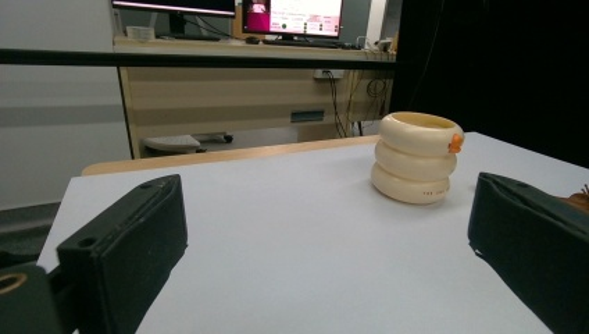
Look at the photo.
<question>Depth comparison between point (384, 150) and point (90, 36): which is farther?</question>
<answer>point (90, 36)</answer>
<question>Give an estimate of the distance between the cream pot @ (417, 157) and point (39, 276). Measure in m.</question>
<answer>0.358</answer>
<question>Of the two, the cream pot @ (417, 157) and point (147, 277), which is closest to the camera?</question>
<answer>point (147, 277)</answer>
<question>What distance is point (65, 117) from the camera at, in m?</question>
<answer>1.197</answer>
